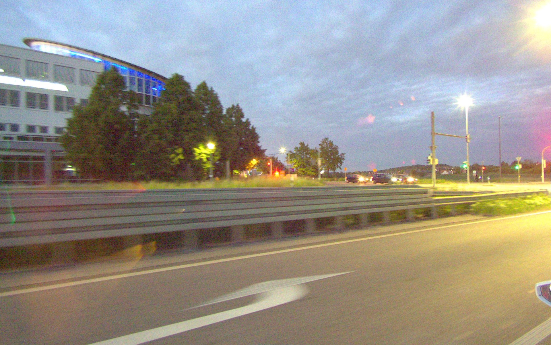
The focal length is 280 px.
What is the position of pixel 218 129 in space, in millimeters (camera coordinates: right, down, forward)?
(-6831, -4941, 32587)

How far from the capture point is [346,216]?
8.41 metres

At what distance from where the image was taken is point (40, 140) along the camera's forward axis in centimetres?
2994

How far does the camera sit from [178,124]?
27.7 m

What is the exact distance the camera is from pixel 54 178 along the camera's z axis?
31.2 metres

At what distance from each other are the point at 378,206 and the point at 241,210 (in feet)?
14.2

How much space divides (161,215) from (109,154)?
25686 millimetres

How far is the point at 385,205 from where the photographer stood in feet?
27.4

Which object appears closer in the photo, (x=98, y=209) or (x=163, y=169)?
(x=98, y=209)

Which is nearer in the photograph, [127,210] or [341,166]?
[127,210]

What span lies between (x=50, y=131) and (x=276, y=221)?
130ft

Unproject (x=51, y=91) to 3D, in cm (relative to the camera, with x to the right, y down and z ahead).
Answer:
(-2741, -962, 3424)

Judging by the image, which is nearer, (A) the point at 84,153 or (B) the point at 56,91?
(A) the point at 84,153

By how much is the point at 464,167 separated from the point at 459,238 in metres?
40.4

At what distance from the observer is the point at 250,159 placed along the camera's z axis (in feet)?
150

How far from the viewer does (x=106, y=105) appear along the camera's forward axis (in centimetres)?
2776

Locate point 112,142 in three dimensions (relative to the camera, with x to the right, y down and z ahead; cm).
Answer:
(-1606, -301, 2739)

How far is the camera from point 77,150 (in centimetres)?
2576

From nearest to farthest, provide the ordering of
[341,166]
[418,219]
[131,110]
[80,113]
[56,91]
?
1. [418,219]
2. [80,113]
3. [131,110]
4. [56,91]
5. [341,166]

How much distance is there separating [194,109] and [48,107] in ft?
63.9

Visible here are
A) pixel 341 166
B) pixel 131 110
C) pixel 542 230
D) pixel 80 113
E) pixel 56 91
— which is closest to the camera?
pixel 542 230

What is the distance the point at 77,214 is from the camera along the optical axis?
4.25 meters

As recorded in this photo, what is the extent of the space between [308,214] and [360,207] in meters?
1.84
